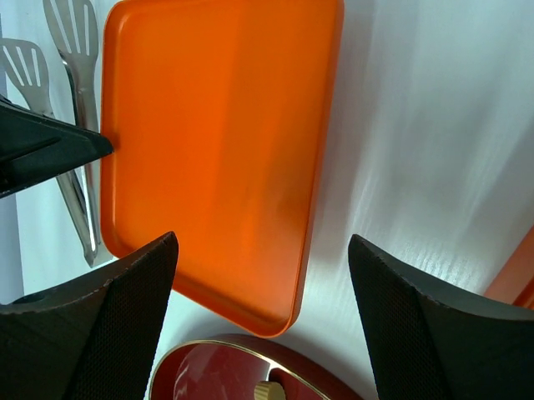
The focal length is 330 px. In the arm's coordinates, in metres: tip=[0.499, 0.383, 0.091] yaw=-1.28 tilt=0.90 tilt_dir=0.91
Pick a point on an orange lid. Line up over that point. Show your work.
Orange lid: pixel (218, 87)
Where the gripper would land: (296, 225)
Offset right in the image ≈ -0.056 m
Offset up in the image ≈ 0.075 m
Image right, in the arm's axes = (cos(yaw), sin(yaw)) = (cos(-1.28), sin(-1.28)) = (0.287, -0.958)
Image up, in the arm's axes = (-sin(yaw), cos(yaw)) = (0.958, 0.287)
Move = offset right × image right + offset up × image up = -0.056 × (0.287, -0.958) + 0.075 × (0.958, 0.287) = (0.056, 0.075) m
New position = tip + move = (0.499, 0.383) + (0.056, 0.075) = (0.555, 0.458) m
Distance to move = √(0.056² + 0.075²) = 0.094 m
Lined up already (within 0.02 m)? 0.094 ≥ 0.02, so no
